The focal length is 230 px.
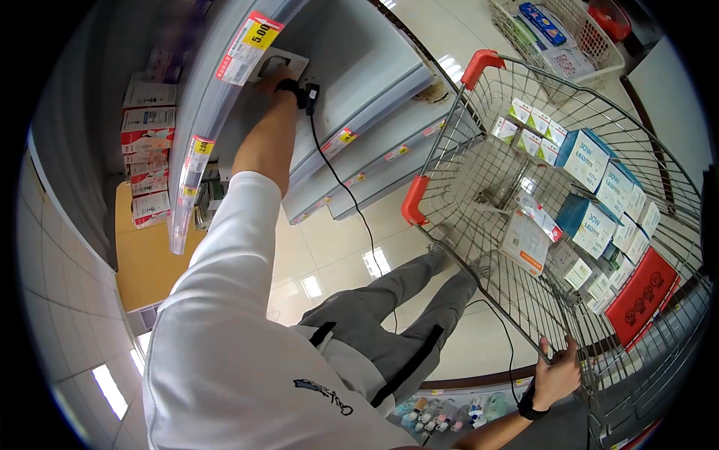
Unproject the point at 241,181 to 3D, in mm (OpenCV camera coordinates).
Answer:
(-141, -48, 225)

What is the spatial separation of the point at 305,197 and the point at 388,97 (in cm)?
71.9

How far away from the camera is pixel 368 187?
1.17 meters

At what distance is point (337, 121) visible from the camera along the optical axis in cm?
45.2

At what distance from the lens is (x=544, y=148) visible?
394mm

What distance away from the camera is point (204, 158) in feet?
0.95

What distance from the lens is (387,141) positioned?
2.417 feet

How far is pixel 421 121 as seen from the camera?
0.66 m

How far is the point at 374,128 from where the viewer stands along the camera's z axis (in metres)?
0.71

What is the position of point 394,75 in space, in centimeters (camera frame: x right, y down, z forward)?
(4.7, -27.6, 35.9)

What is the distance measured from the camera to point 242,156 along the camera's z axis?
0.26 metres

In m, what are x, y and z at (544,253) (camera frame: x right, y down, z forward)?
(0.459, 0.075, 0.471)

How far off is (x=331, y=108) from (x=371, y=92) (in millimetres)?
112

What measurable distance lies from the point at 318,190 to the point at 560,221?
0.90 metres

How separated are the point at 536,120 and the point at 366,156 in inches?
22.16

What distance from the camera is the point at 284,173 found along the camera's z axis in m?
0.29
